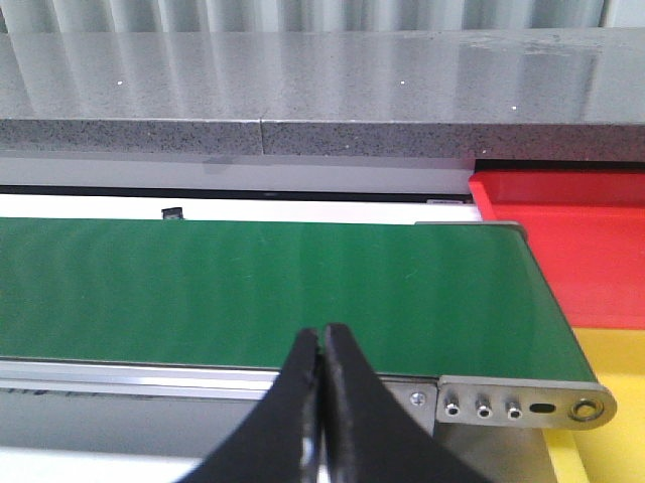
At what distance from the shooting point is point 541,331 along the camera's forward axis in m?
0.265

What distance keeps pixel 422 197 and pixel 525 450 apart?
1.098 ft

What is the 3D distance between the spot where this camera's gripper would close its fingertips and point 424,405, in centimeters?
14.6

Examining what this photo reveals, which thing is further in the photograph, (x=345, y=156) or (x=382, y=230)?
(x=345, y=156)

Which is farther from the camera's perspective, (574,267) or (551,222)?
(551,222)

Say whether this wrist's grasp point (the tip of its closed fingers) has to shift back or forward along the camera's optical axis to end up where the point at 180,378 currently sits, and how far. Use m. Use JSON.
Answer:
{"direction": "forward", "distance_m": 0.136}

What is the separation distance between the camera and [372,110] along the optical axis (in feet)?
1.746

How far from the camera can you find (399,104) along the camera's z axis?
54.7 centimetres

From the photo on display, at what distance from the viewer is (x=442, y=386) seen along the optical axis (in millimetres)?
236

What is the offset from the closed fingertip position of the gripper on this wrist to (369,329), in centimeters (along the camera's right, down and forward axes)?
(2.5, 2.2, 15.5)

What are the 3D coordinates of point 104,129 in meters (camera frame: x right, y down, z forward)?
(-0.231, -0.108, 0.537)

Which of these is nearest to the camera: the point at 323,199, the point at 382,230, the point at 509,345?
the point at 509,345

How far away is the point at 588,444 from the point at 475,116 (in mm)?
320

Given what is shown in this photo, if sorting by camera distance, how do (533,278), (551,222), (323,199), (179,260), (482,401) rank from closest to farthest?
(482,401), (533,278), (179,260), (551,222), (323,199)

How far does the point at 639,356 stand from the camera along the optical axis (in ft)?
1.051

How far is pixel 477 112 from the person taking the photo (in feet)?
1.670

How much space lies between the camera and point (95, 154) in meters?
0.564

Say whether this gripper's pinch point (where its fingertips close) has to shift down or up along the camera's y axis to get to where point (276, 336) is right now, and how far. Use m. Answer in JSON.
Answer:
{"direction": "down", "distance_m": 0.026}

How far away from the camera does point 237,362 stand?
25.2 centimetres

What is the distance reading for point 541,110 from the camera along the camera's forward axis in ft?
1.666

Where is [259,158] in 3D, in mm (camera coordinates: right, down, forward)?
(-66, -80, 553)

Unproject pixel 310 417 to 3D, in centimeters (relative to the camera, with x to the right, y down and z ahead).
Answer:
(-0.1, 2.9, 7.8)

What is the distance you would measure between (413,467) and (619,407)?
0.304 m

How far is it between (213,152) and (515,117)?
31.2 centimetres

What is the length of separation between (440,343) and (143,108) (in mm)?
448

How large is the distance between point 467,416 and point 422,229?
15.1cm

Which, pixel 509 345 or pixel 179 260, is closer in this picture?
pixel 509 345
